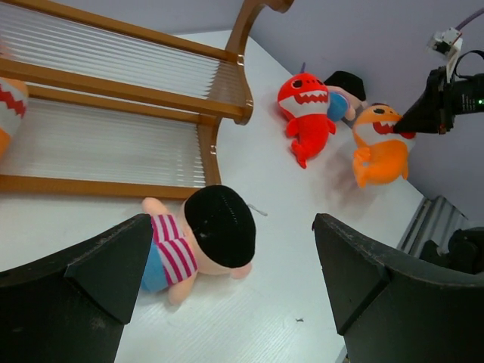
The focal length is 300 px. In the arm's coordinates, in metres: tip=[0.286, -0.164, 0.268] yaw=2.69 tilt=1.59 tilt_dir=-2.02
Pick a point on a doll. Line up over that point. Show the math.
Doll: pixel (204, 238)
Going straight down, the gripper lands at: (154, 338)
Error right in the picture ≈ 0.028 m
Error up in the picture ≈ 0.090 m
Picture right, in the arm's axes = (cos(yaw), sin(yaw)) = (cos(2.69), sin(2.69)) = (-0.900, 0.436)
Picture up, in the arm's axes = (-sin(yaw), cos(yaw)) = (-0.436, -0.900)
Move = error right * picture right + error up * picture up = 0.028 * (-0.900, 0.436) + 0.090 * (-0.436, -0.900) = (-0.064, -0.069) m
New position = tip + move = (0.286, -0.164) + (-0.064, -0.069) = (0.222, -0.233) m
Distance to move = sqrt((-0.064)^2 + (-0.069)^2) = 0.094 m
Lined up already (within 0.02 m)? 0.094 >= 0.02, so no
